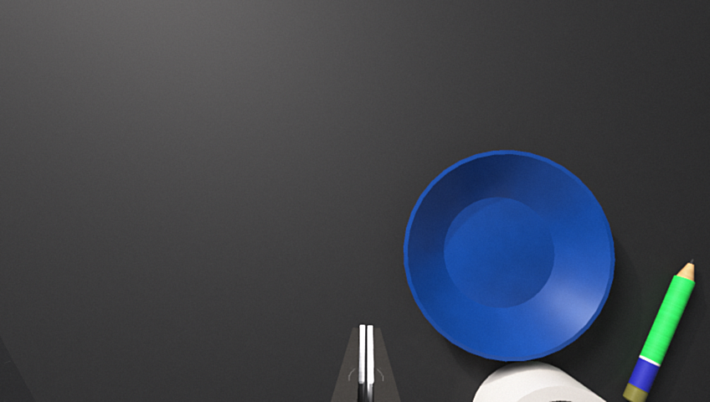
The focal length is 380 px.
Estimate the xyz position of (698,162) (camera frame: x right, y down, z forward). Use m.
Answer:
(0.277, -0.031, 0.308)

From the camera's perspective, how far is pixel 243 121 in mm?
318

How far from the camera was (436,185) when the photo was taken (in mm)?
288

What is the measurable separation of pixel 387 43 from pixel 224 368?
0.972 feet

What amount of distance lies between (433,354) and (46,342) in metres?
0.31

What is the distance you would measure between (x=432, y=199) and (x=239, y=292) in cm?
17.0

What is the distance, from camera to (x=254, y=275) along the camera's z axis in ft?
1.01

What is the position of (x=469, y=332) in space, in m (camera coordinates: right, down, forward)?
(0.085, 0.098, 0.285)

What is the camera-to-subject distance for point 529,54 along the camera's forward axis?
31.7 centimetres

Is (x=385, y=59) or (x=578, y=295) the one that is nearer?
(x=578, y=295)

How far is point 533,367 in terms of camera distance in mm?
285

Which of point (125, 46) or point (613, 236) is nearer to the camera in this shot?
point (613, 236)

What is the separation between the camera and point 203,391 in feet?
0.99

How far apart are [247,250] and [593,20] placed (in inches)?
13.53

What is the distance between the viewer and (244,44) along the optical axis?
12.71 inches

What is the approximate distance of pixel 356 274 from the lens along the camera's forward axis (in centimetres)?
30.6
